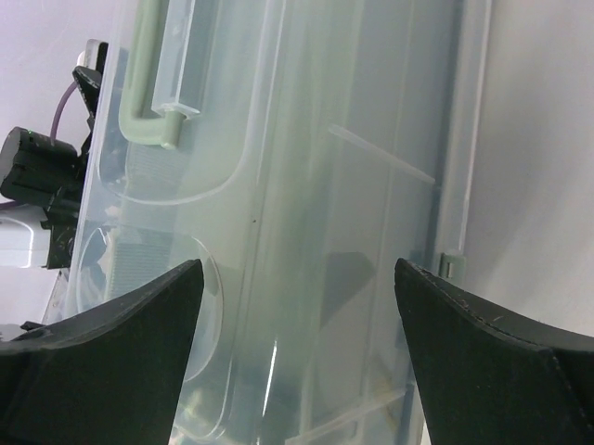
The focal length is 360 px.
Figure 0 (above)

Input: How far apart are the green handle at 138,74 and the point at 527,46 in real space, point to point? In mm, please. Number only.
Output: 273
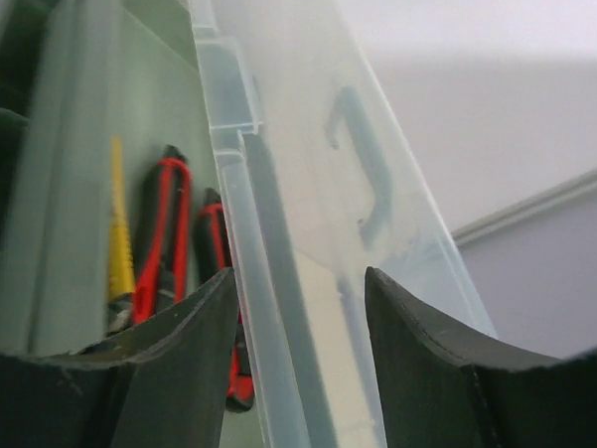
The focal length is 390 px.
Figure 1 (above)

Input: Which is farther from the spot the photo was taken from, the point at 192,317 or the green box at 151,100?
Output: green box at 151,100
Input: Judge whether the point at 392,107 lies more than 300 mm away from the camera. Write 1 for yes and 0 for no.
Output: 1
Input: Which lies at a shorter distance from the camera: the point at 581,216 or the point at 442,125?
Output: point at 442,125
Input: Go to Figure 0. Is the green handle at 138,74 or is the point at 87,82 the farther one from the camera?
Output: point at 87,82
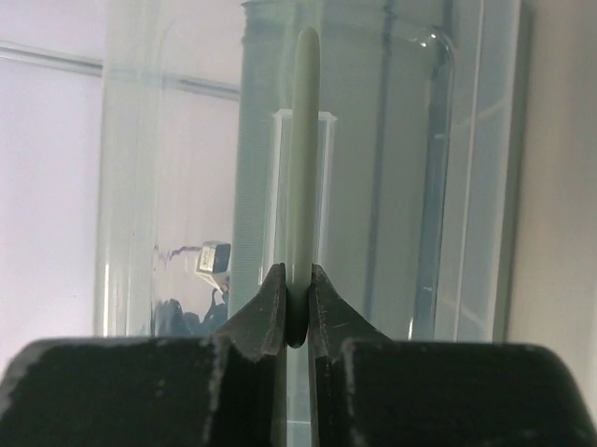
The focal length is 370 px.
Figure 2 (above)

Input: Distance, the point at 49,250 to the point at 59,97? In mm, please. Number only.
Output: 333
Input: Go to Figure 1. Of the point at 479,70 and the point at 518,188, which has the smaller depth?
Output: point at 479,70
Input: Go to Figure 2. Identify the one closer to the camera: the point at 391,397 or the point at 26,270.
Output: point at 391,397
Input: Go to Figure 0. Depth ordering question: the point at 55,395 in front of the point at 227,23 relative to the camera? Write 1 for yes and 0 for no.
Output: 1
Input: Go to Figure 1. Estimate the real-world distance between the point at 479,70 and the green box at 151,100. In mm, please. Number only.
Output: 398
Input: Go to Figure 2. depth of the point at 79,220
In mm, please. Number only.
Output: 809
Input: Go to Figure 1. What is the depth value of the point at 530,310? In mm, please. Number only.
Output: 709
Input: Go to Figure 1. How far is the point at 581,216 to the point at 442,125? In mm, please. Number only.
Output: 388
